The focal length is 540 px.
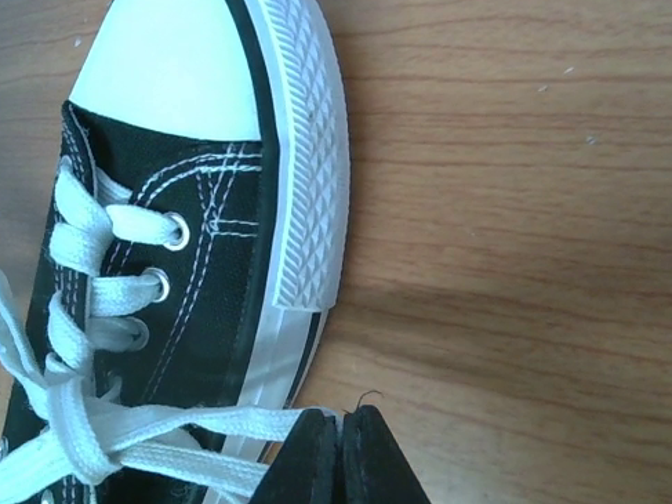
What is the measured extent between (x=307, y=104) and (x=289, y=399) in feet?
0.236

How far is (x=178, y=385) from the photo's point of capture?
0.441 ft

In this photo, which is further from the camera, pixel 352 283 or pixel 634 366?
pixel 352 283

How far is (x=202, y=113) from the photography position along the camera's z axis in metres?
0.126

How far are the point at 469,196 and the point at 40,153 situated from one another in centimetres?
18.7

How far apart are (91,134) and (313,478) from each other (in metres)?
0.113

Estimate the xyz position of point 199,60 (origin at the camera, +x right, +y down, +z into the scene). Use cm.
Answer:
(-3.2, -4.5, 12.7)

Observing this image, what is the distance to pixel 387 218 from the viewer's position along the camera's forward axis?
0.450 ft

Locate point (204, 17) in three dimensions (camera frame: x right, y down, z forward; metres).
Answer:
(-0.031, -0.056, 0.126)

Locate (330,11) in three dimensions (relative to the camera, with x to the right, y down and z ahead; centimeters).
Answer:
(-0.2, -6.9, 15.4)

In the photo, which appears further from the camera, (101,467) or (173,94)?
(173,94)

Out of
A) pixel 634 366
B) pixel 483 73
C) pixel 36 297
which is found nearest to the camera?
pixel 634 366

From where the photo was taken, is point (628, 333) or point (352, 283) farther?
point (352, 283)

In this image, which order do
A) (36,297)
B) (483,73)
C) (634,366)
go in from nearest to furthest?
(634,366) → (483,73) → (36,297)

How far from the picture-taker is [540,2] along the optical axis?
0.123 metres

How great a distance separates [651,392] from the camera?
103 mm

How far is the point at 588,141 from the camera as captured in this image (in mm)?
114

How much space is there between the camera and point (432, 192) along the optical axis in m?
0.131

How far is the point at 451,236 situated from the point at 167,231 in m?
0.068

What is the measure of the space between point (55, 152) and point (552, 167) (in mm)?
193

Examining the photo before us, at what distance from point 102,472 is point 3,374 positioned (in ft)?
0.475

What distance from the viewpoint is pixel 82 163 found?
0.139 meters

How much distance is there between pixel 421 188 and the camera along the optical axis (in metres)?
0.133
